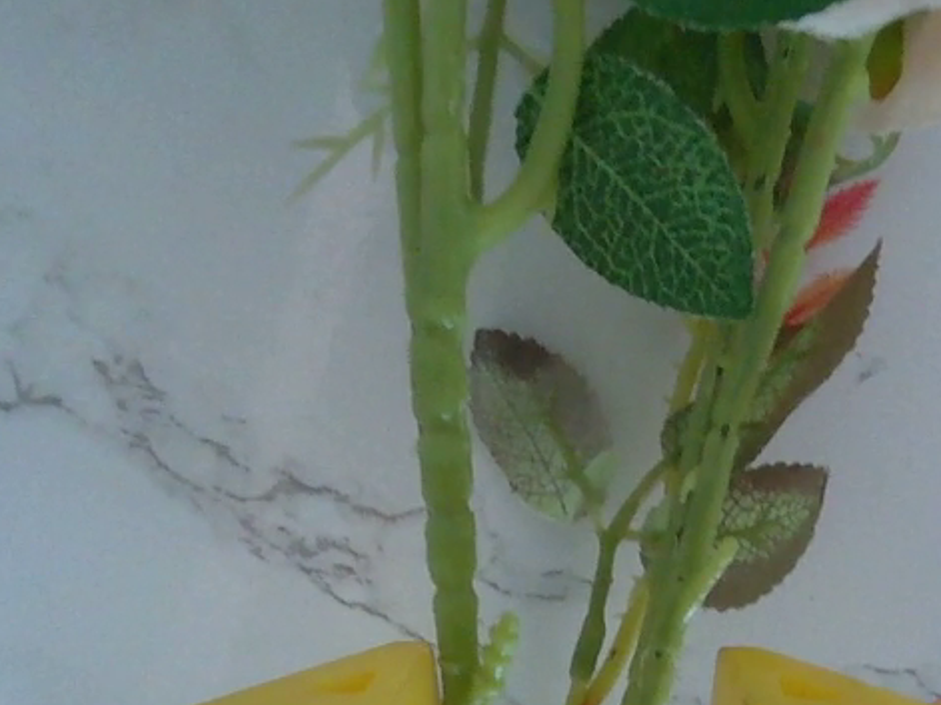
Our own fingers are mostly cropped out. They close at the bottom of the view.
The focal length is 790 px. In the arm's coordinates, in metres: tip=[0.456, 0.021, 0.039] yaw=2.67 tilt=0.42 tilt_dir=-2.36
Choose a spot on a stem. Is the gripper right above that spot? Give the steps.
Stem: pixel (690, 562)
Where the gripper would land: (556, 615)
Gap right in the image ≈ 0.013 m
Gap up in the image ≈ 0.016 m
Image right, in the arm's axes = (cos(yaw), sin(yaw)) = (cos(2.67), sin(2.67)) = (-0.891, 0.454)
Image up, in the arm's axes = (-sin(yaw), cos(yaw)) = (-0.454, -0.891)
Move = gap right * image right + gap up * image up = 0.013 * (-0.891, 0.454) + 0.016 * (-0.454, -0.891) = (-0.019, -0.008) m
Goal = tip + move = (0.456, 0.021) + (-0.019, -0.008) = (0.437, 0.013) m
Length of the move = sqrt((-0.019)^2 + (-0.008)^2) = 0.021 m
Lined up (within 0.02 m)? 0.021 >= 0.02, so no
